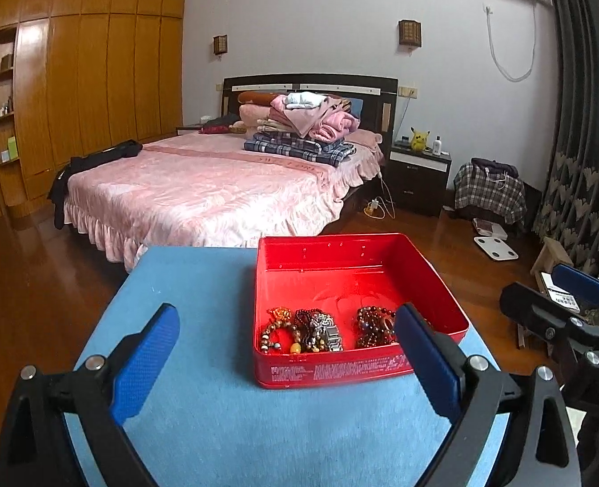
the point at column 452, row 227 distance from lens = 1832mm.
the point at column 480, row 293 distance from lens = 1177mm.
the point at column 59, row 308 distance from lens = 986mm.
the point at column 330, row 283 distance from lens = 434mm.
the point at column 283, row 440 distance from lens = 216mm.
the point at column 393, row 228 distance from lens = 1759mm.
